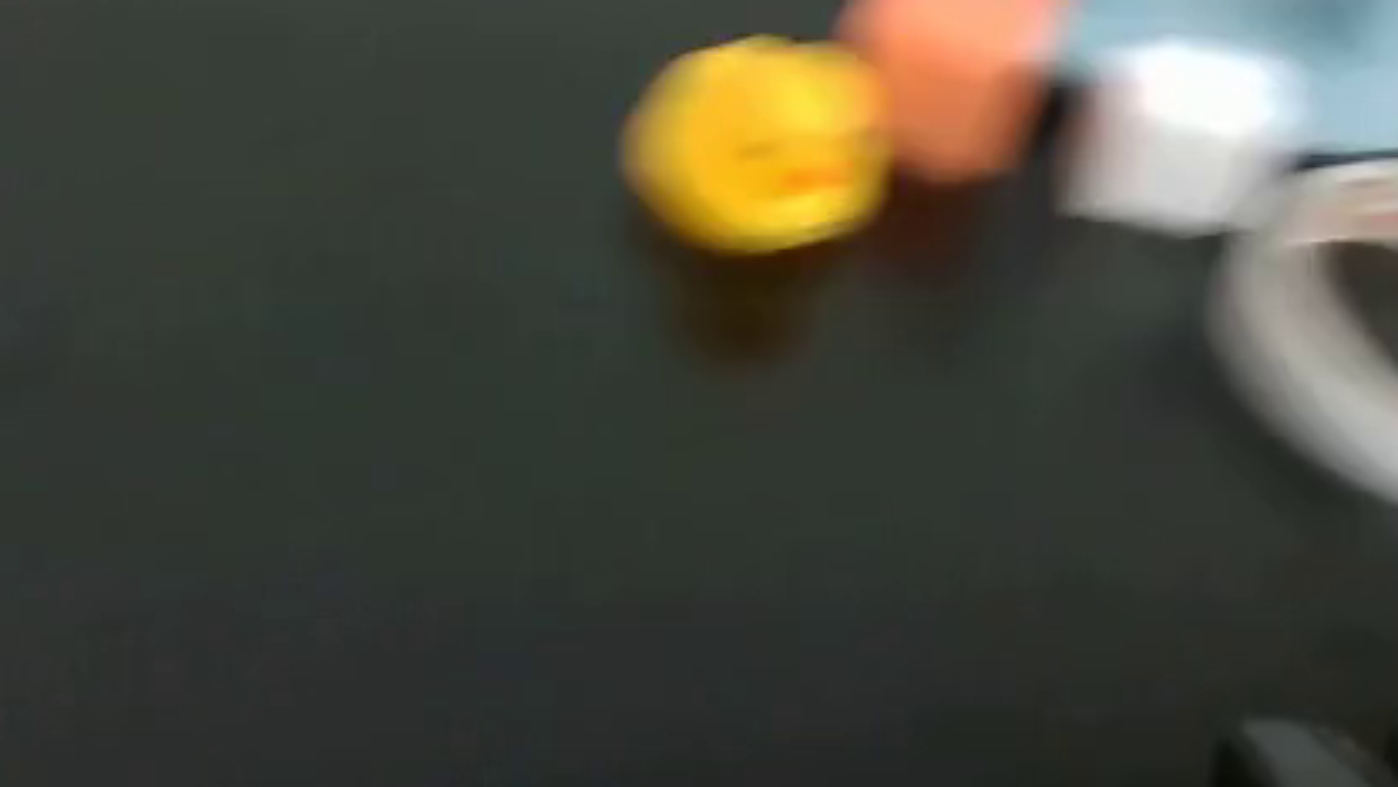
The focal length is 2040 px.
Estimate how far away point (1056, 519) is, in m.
0.412
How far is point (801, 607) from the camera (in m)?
0.384
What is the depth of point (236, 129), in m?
0.444
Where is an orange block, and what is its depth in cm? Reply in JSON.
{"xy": [956, 35], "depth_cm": 46.9}
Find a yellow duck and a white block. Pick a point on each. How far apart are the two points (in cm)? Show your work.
Yellow duck: at (754, 142), depth ≈ 44.0 cm
White block: at (1184, 129), depth ≈ 47.0 cm
Offset across the image ≈ 10.1 cm
Depth offset = 47.0 - 44.0 = 3.0 cm
Straight-line distance = √(offset across the image² + depth offset²) = √(10.1² + 3.0²) = 10.5 cm
